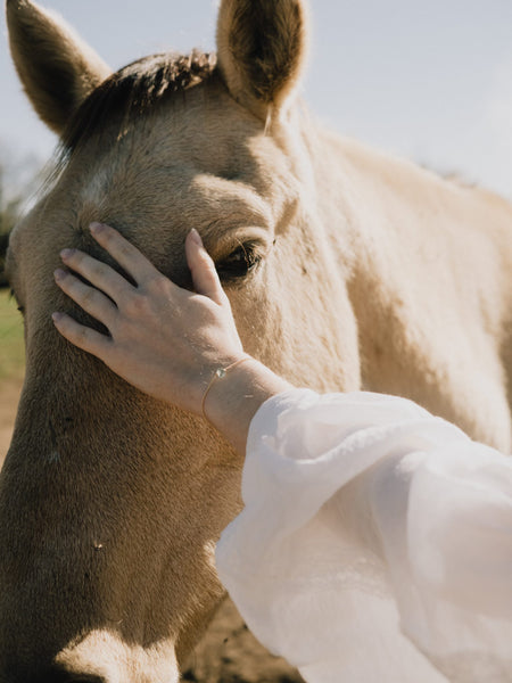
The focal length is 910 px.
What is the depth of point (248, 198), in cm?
89.5
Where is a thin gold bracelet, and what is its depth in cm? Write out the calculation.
Location: (220, 376)
Endpoints: (201, 412), (244, 356)
Span in pixels = √((244 − 201)² + (412 − 356)²) = 71 px
True span ≈ 5.6 cm
Distance from the camera = focal length × true span / span in pixels = 910 × 5.6 / 71 = 71.8 cm
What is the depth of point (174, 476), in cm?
82.5
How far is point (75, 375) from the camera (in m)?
0.81
